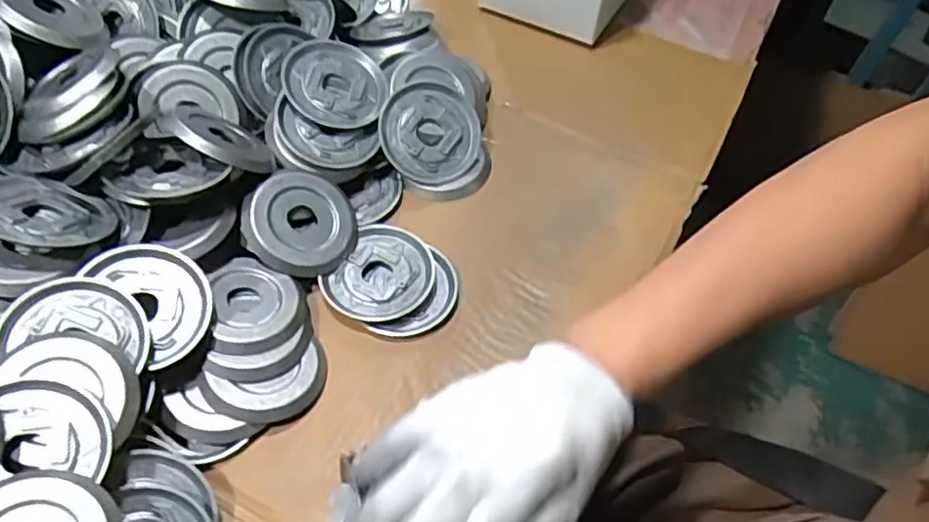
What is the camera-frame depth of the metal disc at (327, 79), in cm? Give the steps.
Opposite edges: (281, 86), (387, 86)
Physical size parallel to the image plane ≈ 8.7 cm
Size in pixels = 387 - 281 = 106 px
Focal length ≈ 650 px
Depth = focal length · physical size / size in pixels = 650 · 8.7 / 106 = 53.3 cm
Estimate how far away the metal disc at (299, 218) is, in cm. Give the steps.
Opposite edges: (240, 223), (357, 224)
Physical size parallel to the image plane ≈ 8.8 cm
Size in pixels = √((357 - 240)² + (224 - 223)²) = 117 px
Depth = focal length · physical size / size in pixels = 650 · 8.8 / 117 = 48.9 cm
